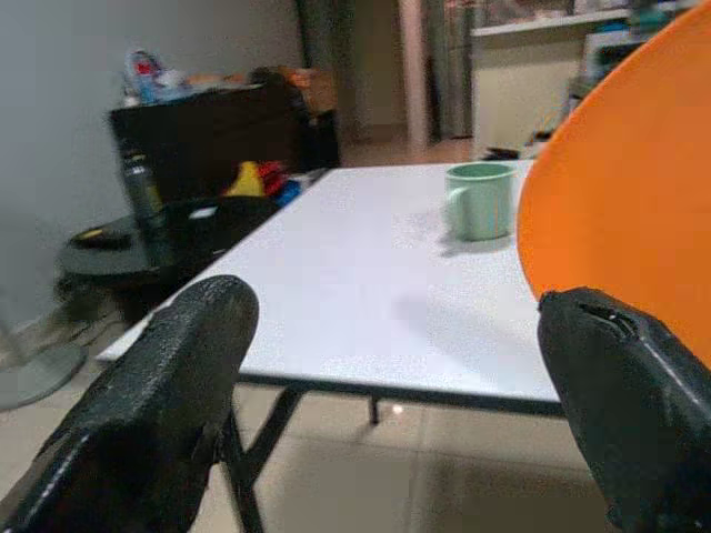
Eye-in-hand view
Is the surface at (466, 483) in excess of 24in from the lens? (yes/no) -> yes
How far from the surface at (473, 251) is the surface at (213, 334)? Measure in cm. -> 46.1cm
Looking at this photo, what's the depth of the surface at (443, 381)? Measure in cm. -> 31.5cm
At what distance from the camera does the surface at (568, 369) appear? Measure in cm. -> 8.8cm
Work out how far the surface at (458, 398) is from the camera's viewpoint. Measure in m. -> 0.306m
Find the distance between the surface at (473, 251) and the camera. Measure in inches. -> 20.2in
